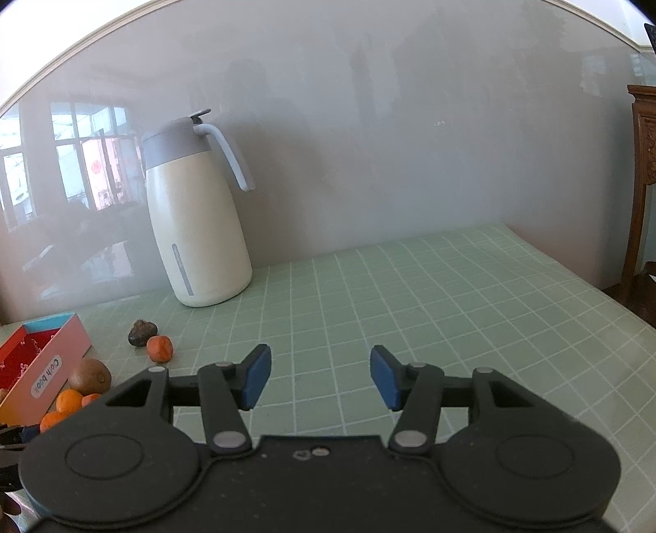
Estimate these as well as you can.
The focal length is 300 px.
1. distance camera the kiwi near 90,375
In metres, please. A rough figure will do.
0.24 m
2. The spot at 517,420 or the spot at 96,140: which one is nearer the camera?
The spot at 517,420
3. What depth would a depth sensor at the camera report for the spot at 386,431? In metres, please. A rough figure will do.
0.20 m
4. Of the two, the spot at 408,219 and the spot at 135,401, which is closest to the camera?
The spot at 135,401
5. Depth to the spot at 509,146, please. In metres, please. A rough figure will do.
0.49 m
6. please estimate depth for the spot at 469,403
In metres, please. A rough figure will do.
0.08 m
